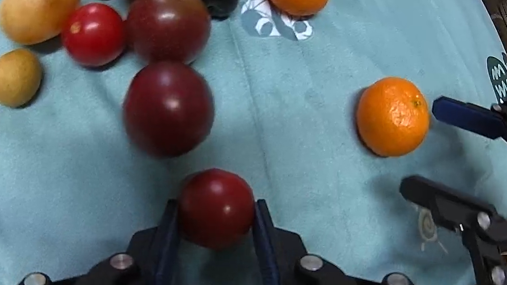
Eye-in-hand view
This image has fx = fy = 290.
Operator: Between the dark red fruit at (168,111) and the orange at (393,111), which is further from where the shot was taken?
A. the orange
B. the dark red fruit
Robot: A
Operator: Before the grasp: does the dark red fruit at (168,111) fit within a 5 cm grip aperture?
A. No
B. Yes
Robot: B
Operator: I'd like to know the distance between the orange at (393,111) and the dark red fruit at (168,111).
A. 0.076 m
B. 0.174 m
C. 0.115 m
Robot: C
